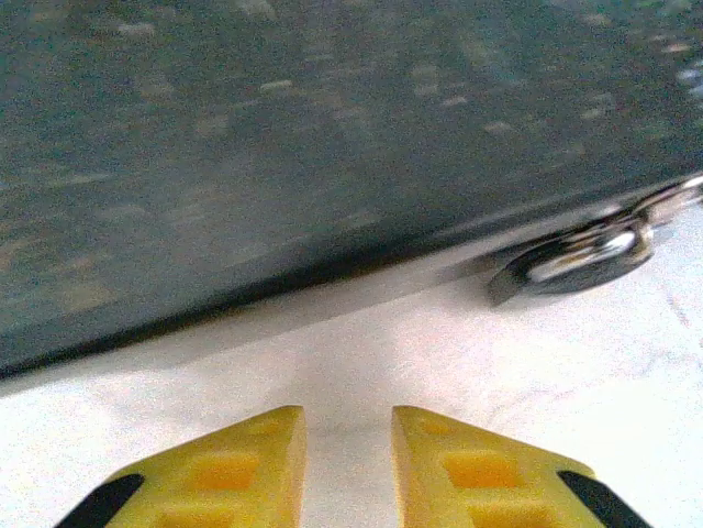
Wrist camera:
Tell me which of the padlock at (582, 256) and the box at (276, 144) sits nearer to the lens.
box
